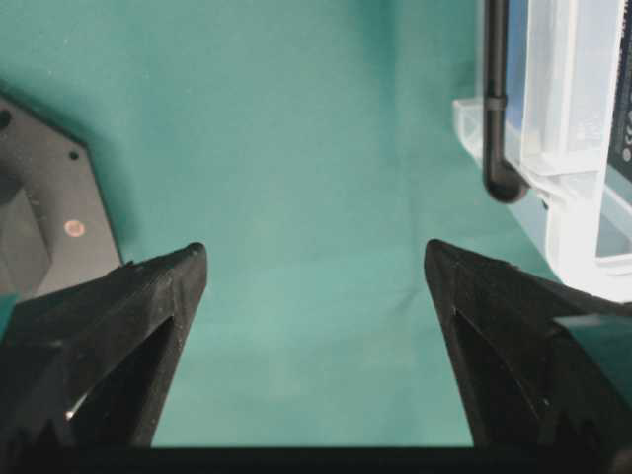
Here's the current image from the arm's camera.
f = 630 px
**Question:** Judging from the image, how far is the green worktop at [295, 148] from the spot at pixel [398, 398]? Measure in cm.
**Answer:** 21.8 centimetres.

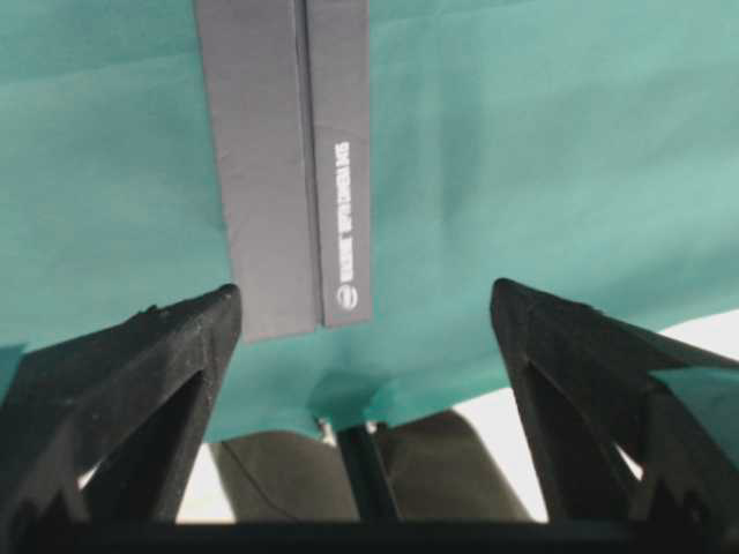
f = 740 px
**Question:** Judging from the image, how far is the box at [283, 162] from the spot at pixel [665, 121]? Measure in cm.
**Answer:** 24.3 centimetres.

